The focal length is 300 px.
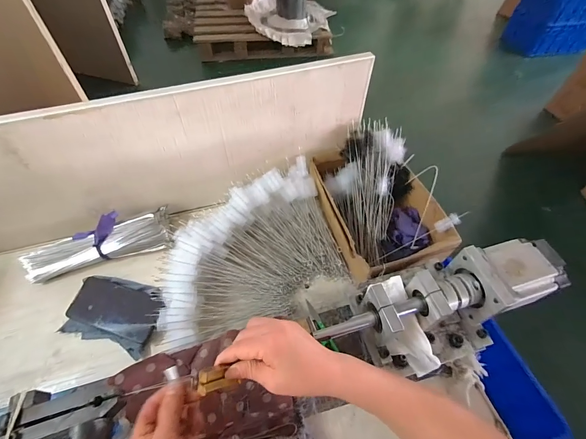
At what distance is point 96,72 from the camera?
1.97m

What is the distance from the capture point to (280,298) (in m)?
0.55

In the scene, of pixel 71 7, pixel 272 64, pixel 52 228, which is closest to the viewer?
pixel 52 228

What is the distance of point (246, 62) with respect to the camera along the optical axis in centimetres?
256.8

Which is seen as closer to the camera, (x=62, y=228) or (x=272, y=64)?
(x=62, y=228)

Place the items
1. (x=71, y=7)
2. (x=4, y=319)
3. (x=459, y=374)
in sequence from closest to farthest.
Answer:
(x=459, y=374), (x=4, y=319), (x=71, y=7)

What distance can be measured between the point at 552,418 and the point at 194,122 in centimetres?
123.5

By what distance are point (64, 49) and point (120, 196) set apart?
1808 millimetres

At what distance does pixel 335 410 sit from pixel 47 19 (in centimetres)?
230.0

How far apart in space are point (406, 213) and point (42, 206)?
723 millimetres

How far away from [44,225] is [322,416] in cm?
64.0

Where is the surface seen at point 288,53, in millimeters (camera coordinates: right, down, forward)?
(-37, -1401, 2553)

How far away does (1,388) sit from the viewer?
0.46m

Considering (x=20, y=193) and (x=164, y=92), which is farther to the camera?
(x=20, y=193)

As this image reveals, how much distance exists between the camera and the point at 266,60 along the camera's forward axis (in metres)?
2.57

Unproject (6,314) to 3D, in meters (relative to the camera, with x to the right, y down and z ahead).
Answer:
(-0.524, 0.174, 0.531)

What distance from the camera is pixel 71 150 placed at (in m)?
0.49

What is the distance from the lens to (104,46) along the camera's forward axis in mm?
1965

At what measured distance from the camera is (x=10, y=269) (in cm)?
55.9

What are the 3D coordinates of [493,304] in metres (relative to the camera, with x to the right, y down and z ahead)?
(0.255, 0.108, 0.383)

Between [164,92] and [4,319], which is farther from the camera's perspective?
[4,319]

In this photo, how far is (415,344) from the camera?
41.4 cm

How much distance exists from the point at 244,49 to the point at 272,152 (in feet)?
7.61
